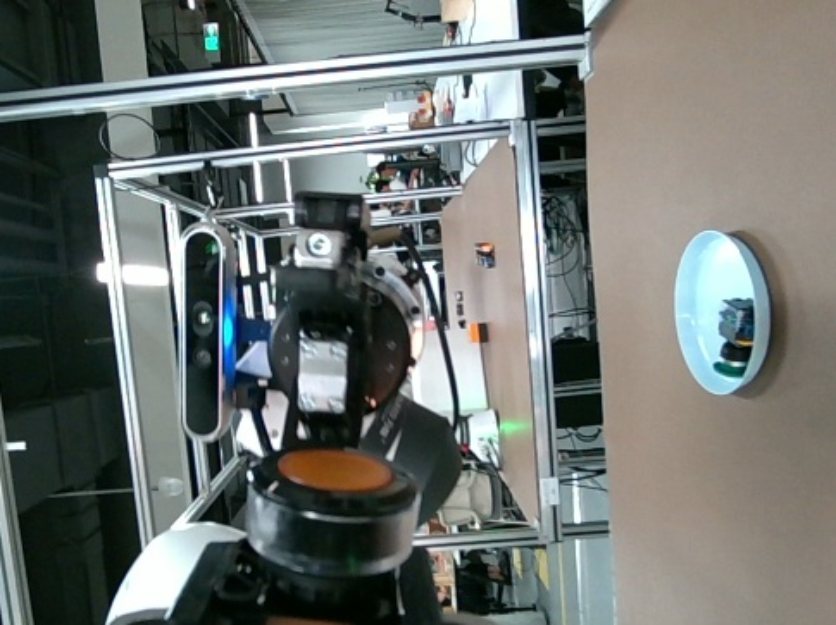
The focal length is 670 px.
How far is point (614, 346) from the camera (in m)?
1.143
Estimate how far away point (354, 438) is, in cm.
36.3
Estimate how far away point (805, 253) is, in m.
0.600
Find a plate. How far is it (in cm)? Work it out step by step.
Location: (717, 269)
Edges: (722, 233), (722, 393)
Span in pixels = 393 - 233 = 160 px
True span ≈ 17.9 cm
Distance from the camera = focal length × true span / span in pixels = 670 × 17.9 / 160 = 75.0 cm
